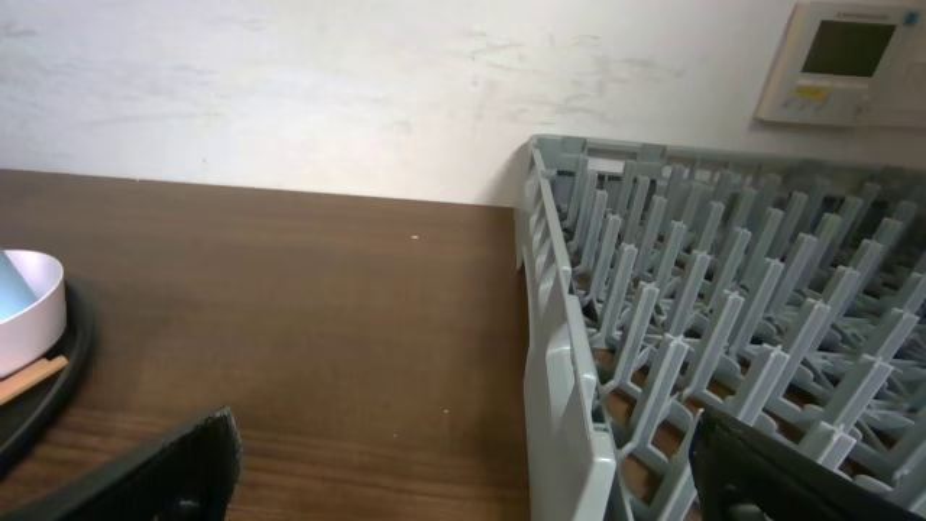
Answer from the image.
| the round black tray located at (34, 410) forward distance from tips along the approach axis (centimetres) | 15 |
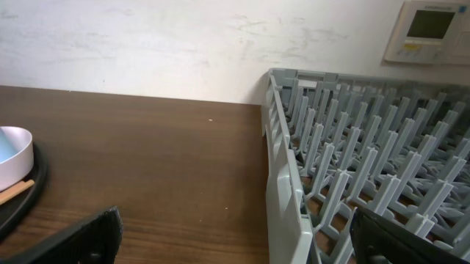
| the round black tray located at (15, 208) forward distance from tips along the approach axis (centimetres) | 15 |
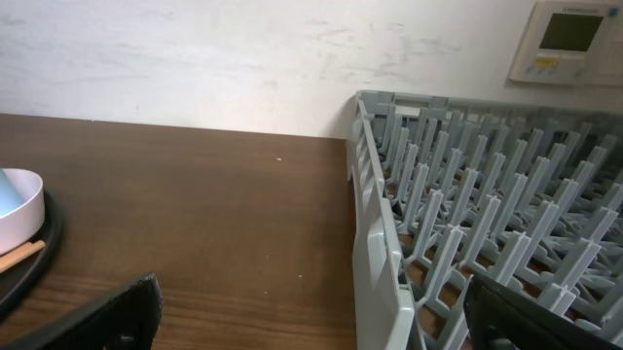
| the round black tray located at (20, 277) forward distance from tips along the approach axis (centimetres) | 15 |
